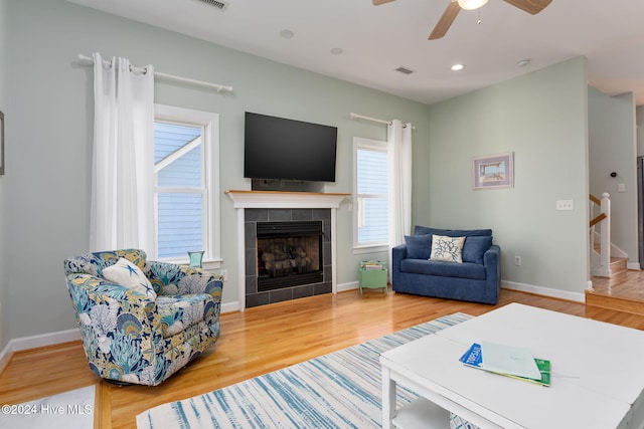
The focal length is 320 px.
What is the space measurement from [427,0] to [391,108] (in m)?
2.31

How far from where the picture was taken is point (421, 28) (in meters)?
3.16

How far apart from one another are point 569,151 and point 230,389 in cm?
441

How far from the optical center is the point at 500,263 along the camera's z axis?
13.7ft

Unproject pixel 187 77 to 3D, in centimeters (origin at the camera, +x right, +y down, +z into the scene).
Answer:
(-138, -140, 329)

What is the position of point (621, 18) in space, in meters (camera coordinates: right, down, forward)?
(2.81, -1.84, 3.03)

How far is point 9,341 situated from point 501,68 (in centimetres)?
573

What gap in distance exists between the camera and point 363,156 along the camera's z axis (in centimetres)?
474

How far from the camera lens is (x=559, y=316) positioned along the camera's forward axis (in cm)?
189

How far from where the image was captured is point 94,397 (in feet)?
6.28

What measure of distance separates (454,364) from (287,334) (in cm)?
184

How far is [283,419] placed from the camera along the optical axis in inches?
66.2

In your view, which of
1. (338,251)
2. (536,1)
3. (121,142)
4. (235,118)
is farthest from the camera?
(338,251)

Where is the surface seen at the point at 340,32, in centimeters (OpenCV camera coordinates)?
(19, -184, 325)

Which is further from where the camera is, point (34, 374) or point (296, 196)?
point (296, 196)

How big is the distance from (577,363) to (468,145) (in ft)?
13.7

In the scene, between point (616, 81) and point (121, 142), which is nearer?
point (121, 142)

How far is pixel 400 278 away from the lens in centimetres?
424

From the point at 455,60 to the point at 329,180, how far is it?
2.08 m

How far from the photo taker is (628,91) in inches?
197

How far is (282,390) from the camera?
1947mm

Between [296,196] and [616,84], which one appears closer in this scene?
[296,196]

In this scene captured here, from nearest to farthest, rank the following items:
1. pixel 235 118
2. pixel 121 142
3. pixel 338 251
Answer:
pixel 121 142, pixel 235 118, pixel 338 251
